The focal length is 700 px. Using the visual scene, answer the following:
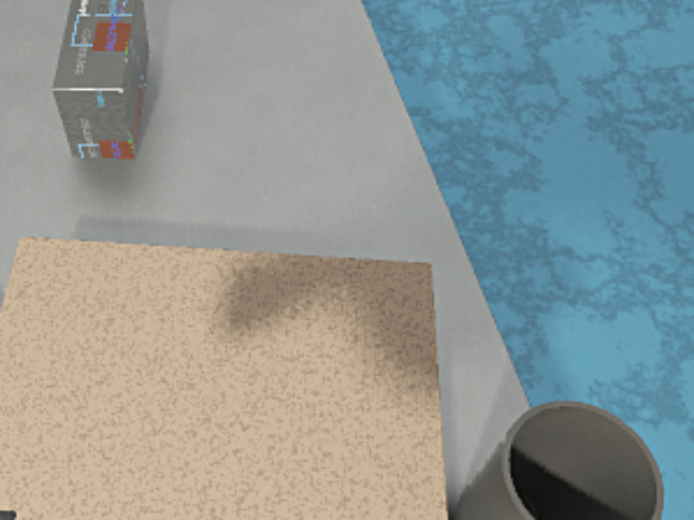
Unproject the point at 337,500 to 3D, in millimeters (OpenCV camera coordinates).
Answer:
(-5, 117, 337)

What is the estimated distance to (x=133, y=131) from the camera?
0.511 metres

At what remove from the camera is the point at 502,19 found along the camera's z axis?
1.695 m

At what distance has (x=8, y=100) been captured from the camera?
536 mm

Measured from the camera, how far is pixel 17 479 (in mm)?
315

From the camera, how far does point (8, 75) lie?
54.9 centimetres

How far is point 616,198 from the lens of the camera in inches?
57.91

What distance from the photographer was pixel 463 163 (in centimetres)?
146.7

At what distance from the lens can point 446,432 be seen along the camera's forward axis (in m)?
0.450

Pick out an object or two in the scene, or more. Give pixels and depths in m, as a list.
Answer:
- box [212, 449]: 0.340 m
- cup [562, 488]: 0.403 m
